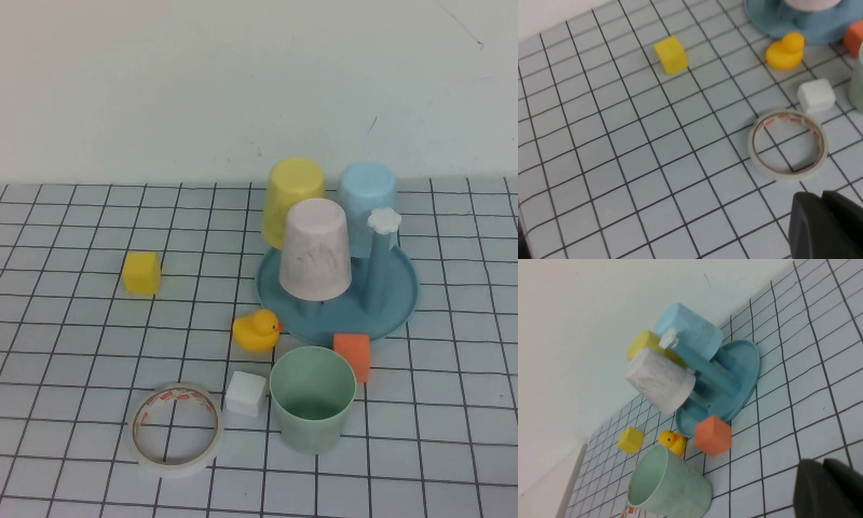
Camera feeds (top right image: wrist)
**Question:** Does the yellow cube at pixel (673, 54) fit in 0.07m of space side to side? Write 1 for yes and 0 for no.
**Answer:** 1

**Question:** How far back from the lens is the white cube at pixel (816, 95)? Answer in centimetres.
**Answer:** The depth is 40.2cm.

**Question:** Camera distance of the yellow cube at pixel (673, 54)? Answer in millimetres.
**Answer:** Roughly 466mm.

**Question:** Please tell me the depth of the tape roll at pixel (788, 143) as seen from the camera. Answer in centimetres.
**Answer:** It's roughly 40.6cm from the lens.

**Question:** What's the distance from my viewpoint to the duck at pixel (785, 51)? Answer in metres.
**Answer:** 0.444m from the camera.

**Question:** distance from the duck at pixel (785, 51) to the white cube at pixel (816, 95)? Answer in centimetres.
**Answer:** Close to 8.1cm.

